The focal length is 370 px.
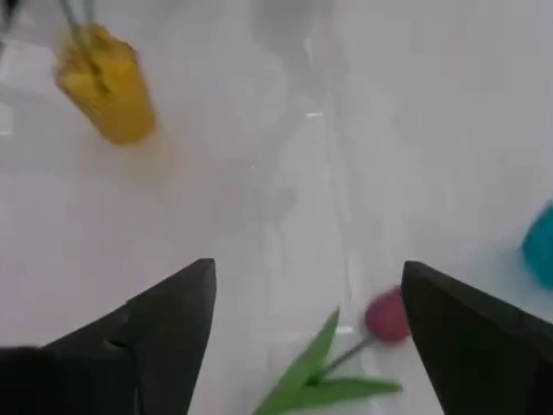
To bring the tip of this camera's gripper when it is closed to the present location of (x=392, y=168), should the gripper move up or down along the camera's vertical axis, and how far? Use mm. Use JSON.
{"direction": "up", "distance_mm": 56}

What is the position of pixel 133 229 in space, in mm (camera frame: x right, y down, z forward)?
(-132, 21, 340)

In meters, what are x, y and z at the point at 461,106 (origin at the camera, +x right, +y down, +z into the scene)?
(0.194, -0.106, 0.388)

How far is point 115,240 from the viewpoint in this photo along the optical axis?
33.6 centimetres

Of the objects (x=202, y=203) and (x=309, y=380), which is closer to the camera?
(x=309, y=380)

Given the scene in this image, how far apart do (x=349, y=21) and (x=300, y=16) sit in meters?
0.061

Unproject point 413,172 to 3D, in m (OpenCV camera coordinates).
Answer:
(0.131, -0.034, 0.357)

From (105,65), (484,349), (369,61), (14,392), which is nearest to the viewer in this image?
(14,392)

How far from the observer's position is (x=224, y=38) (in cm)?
44.5

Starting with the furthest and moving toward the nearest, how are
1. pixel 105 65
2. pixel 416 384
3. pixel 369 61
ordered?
pixel 369 61, pixel 105 65, pixel 416 384

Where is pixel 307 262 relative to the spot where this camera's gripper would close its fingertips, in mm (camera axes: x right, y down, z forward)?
(16, 28, 212)

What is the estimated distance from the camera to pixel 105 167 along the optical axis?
14.60 inches

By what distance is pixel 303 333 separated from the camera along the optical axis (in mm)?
296

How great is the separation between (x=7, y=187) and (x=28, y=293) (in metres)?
0.117

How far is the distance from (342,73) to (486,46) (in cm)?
17.1

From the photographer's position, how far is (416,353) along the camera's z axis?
0.287 m

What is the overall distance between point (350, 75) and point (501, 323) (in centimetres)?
38.6

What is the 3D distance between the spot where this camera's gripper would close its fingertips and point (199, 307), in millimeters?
37

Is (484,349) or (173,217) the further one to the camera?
(173,217)

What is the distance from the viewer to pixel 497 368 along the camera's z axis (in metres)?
0.067

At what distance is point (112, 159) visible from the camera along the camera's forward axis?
1.229ft

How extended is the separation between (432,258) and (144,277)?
0.818 feet

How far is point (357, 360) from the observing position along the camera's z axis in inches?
11.25

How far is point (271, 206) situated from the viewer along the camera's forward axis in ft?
1.133

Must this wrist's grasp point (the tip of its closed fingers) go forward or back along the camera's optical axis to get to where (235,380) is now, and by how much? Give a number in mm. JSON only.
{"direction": "forward", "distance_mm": 174}

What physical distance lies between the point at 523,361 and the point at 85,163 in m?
0.397

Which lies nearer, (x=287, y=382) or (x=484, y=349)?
(x=484, y=349)
